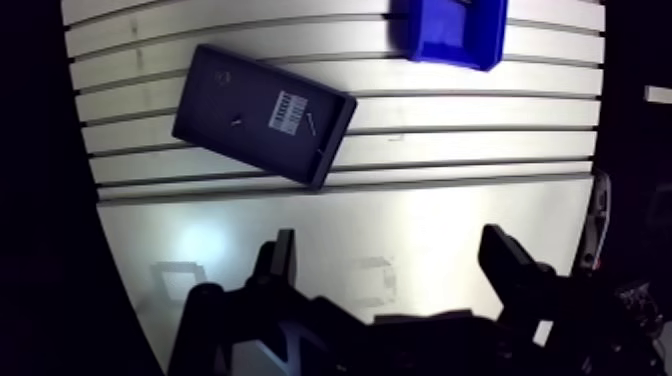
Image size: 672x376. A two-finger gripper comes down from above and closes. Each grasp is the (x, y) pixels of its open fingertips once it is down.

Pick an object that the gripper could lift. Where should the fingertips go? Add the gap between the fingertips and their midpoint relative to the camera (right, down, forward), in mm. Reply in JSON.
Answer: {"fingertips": [[258, 74], [267, 51]], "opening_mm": 31, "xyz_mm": [-73, -160, 453]}

